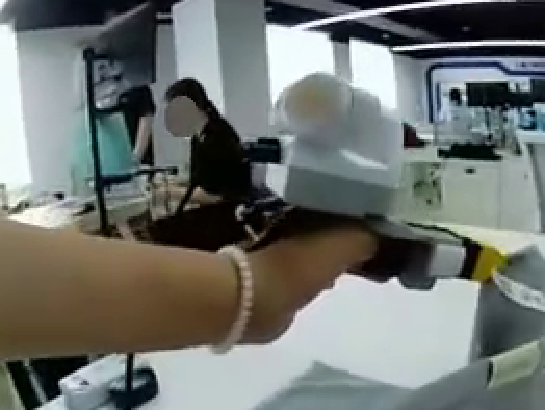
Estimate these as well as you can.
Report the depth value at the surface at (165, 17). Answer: 4942 millimeters
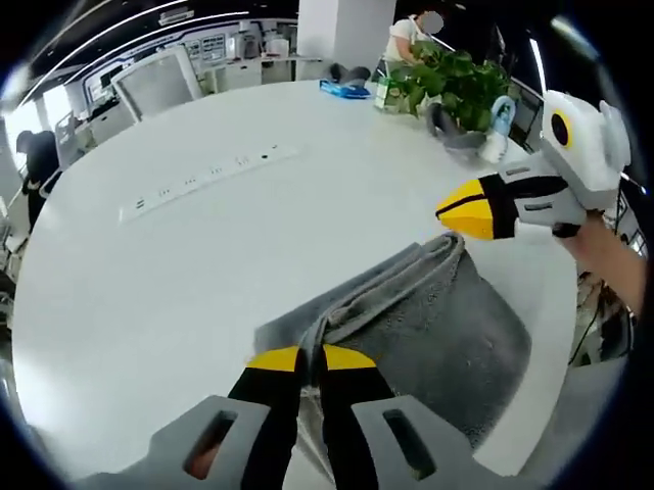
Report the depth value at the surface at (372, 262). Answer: 203 millimeters
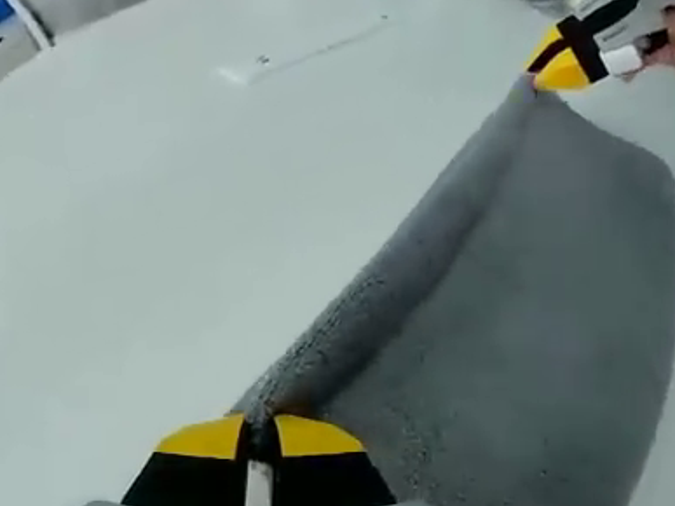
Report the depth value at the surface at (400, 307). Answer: 161 millimeters
